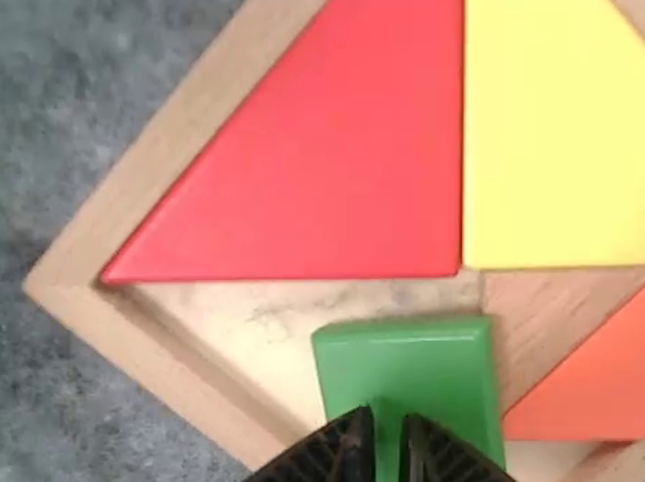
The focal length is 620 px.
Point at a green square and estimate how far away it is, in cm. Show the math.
Position in the image: (407, 371)
Edge pixels: (324, 411), (498, 388)
Size in the image = sqrt((498 - 324)**2 + (411 - 388)**2) = 176 px
Physical size ~ 3.6 cm
Depth = focal length * physical size / size in the image = 620 * 3.6 / 176 = 12.7 cm
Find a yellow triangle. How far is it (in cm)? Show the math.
Position in the image: (607, 151)
Edge pixels: (641, 37), (641, 264)
Size in the image = 264 - 37 = 227 px
Physical size ~ 4.0 cm
Depth = focal length * physical size / size in the image = 620 * 4.0 / 227 = 10.9 cm
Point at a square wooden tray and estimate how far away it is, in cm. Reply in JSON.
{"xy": [105, 323], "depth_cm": 12.2}
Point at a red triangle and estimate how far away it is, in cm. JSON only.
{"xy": [332, 151], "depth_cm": 11.4}
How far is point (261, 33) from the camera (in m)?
0.107
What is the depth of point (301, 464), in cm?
10.6
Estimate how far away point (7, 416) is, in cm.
13.9
